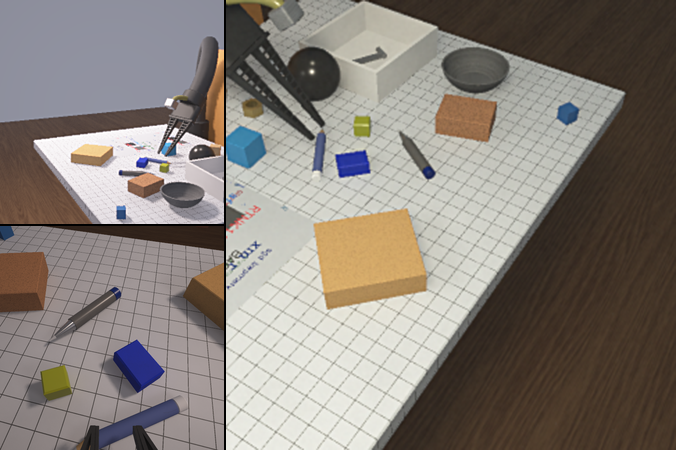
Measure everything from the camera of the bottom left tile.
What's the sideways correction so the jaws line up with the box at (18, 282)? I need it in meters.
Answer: Left: 0.101 m
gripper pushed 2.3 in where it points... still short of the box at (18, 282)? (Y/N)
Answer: Y
